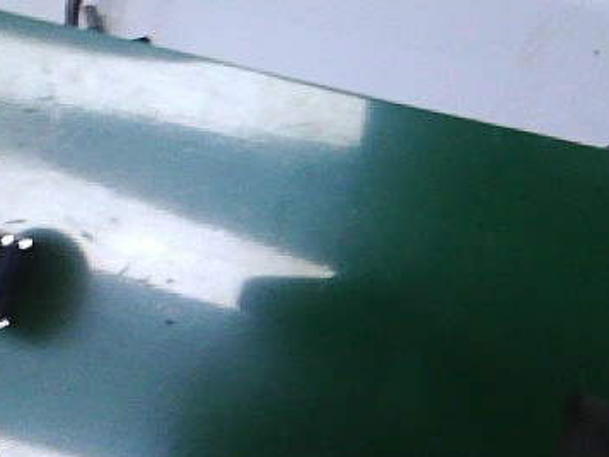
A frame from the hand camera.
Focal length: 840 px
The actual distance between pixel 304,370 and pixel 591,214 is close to 4.1 inches.
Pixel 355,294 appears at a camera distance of 10.7 inches.
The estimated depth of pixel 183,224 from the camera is 10.7 inches.
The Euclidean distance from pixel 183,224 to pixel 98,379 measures 2.2 inches.
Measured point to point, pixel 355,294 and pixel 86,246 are 3.5 inches apart.
